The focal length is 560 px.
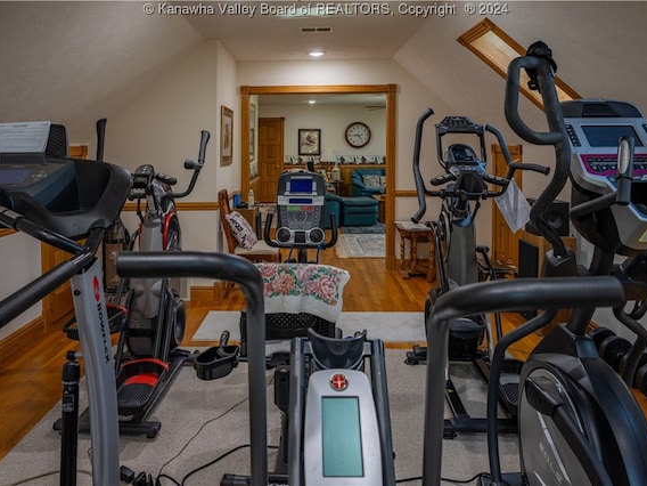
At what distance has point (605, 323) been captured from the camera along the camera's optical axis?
12.1 ft

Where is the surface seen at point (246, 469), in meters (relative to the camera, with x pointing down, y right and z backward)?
(0.93, -0.32, -2.31)

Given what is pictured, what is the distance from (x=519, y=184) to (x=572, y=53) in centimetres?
214

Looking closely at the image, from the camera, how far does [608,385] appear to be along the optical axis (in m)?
1.49

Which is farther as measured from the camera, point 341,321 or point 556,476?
point 341,321

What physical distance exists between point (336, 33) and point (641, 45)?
107 inches

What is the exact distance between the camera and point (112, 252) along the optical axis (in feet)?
15.6

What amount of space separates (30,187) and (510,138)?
4.50 metres

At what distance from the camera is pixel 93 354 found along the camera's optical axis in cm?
141

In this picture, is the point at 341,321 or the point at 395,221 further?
the point at 395,221

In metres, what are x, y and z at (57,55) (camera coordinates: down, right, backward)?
(-1.01, -1.43, -3.01)

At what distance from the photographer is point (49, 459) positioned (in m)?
2.35

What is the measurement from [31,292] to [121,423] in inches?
72.6

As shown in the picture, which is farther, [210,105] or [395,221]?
[395,221]

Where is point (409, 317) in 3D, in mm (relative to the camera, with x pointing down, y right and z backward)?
(605, 697, -4532)

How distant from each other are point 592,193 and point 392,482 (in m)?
0.97

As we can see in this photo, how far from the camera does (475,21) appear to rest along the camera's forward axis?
11.9ft

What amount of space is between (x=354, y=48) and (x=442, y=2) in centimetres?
166

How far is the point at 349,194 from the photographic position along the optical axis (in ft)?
38.0

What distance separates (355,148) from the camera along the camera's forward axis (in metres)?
12.1

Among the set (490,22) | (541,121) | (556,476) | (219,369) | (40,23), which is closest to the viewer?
(556,476)

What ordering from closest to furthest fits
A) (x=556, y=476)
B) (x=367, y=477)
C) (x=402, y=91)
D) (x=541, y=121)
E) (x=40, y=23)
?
(x=367, y=477)
(x=556, y=476)
(x=40, y=23)
(x=541, y=121)
(x=402, y=91)

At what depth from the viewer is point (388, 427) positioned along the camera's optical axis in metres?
1.48
